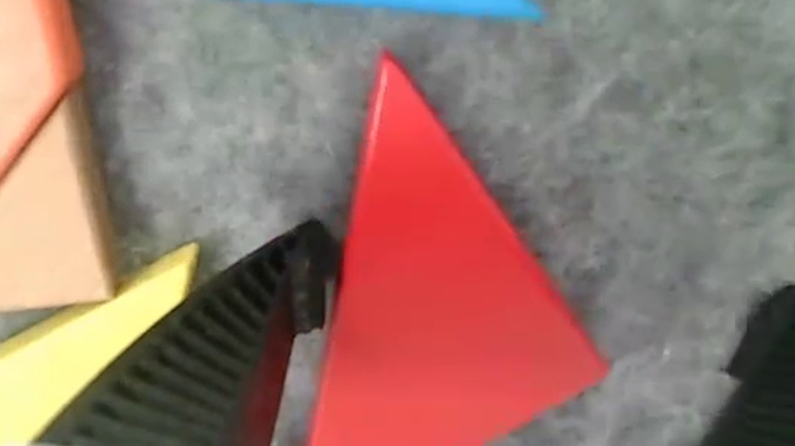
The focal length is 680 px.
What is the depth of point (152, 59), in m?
0.10
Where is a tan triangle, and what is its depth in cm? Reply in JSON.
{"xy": [36, 248], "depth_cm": 10.7}
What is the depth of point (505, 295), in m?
0.11
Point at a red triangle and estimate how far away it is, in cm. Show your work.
Pixel: (457, 341)
Edges: (344, 277), (574, 319)
Apparent size = √((574 − 344)² + (319 − 277)²) = 234 px
True size ≈ 4.0 cm
Distance = focal length × true size ÷ apparent size = 680 × 4.0 ÷ 234 = 11.6 cm
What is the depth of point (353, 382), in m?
0.12
